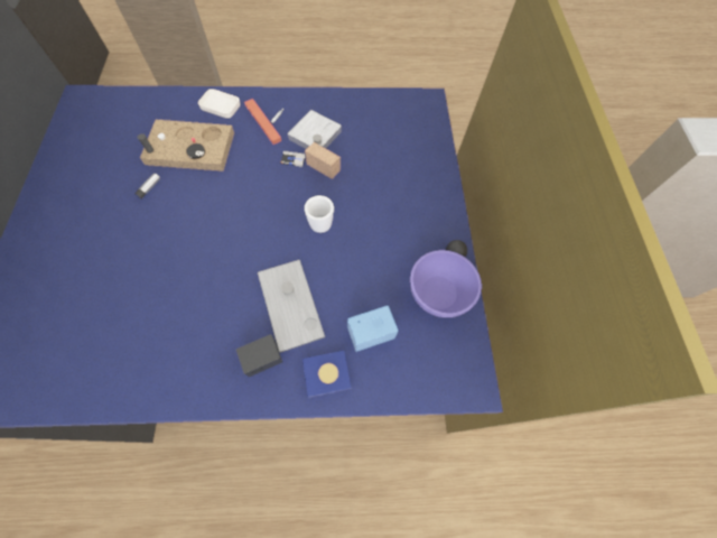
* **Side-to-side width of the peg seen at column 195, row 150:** 4.3 cm
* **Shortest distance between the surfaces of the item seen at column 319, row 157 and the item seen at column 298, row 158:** 1.0 cm
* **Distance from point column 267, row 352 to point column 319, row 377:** 10.6 cm
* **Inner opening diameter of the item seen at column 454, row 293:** 12.9 cm
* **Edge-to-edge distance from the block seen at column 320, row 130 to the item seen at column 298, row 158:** 2.0 cm
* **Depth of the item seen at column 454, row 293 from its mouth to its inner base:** 5.5 cm
